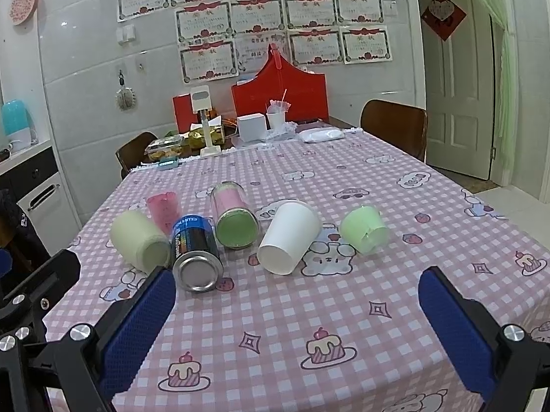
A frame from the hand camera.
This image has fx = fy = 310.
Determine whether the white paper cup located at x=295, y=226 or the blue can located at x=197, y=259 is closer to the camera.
blue can

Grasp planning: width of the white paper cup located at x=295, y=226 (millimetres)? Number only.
59

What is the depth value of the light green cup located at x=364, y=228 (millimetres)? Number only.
386

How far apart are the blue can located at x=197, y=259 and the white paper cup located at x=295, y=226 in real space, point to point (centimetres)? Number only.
13.5

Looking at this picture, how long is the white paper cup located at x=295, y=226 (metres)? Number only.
0.105

